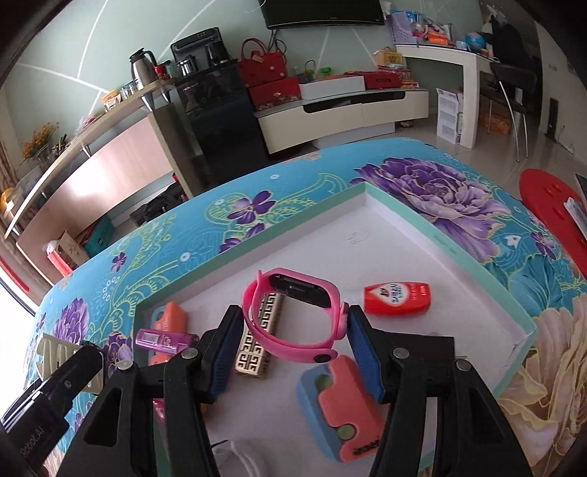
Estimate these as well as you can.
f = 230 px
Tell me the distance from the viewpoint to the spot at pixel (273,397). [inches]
5.5 inches
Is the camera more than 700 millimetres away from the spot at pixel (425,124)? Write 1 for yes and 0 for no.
1
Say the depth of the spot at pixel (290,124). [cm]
110.5 centimetres
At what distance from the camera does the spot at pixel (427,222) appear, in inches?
6.9 inches
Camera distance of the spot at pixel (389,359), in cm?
7.3 centimetres
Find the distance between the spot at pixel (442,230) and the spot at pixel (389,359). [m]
0.185 metres
